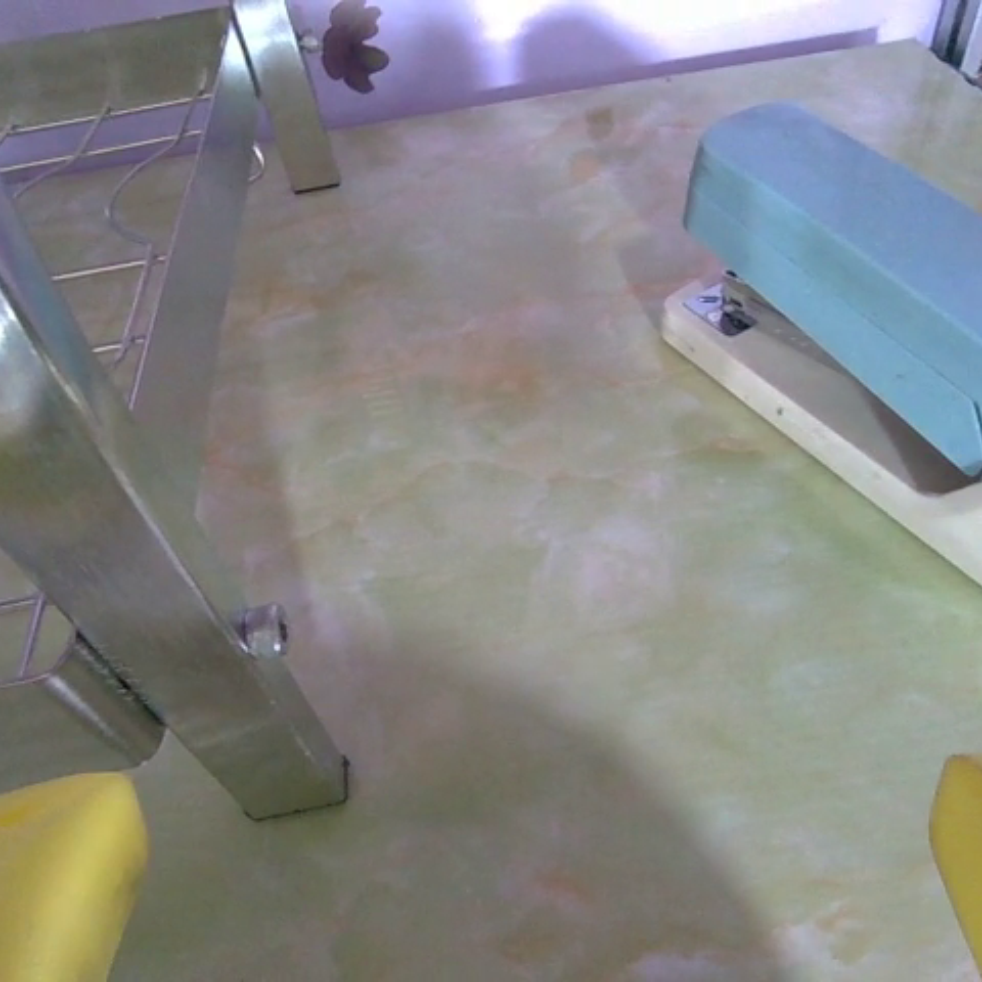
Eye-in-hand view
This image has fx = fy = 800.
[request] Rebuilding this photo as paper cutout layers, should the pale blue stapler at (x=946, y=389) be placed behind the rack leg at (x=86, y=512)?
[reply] yes
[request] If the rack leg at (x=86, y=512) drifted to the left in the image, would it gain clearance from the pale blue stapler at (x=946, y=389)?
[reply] yes
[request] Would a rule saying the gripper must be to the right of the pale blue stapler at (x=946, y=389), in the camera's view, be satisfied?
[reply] no
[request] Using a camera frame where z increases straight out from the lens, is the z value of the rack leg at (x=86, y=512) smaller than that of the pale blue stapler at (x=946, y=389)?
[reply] yes
